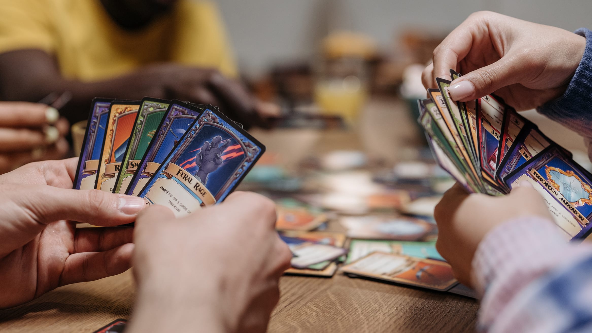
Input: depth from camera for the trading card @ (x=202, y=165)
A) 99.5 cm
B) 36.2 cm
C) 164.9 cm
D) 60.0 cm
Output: B) 36.2 cm
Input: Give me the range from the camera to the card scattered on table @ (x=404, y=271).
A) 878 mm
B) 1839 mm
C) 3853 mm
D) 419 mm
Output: D) 419 mm
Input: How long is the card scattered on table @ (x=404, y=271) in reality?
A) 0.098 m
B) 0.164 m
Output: A) 0.098 m
